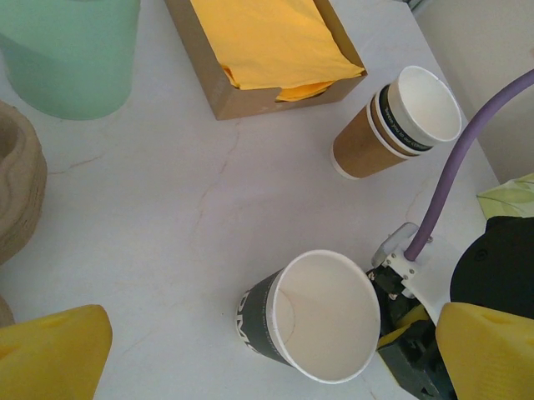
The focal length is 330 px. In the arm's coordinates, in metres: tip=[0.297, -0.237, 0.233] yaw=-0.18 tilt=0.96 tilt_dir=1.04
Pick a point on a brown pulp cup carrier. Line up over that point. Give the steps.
Brown pulp cup carrier: at (22, 164)
Where the gripper would land: (156, 339)
Error right in the image ≈ -0.105 m
Error up in the image ≈ 0.096 m
Image right, in the arm's axes = (cos(yaw), sin(yaw)) = (cos(-0.18), sin(-0.18)) = (0.984, -0.179)
Image up, in the arm's axes = (-sin(yaw), cos(yaw)) = (0.179, 0.984)
Move = error right × image right + error up × image up = -0.105 × (0.984, -0.179) + 0.096 × (0.179, 0.984) = (-0.086, 0.113) m
New position = tip + move = (0.297, -0.237) + (-0.086, 0.113) = (0.211, -0.124) m
Distance to move = √((-0.086)² + 0.113²) = 0.142 m
Lined up already (within 0.02 m)? 0.142 ≥ 0.02, so no
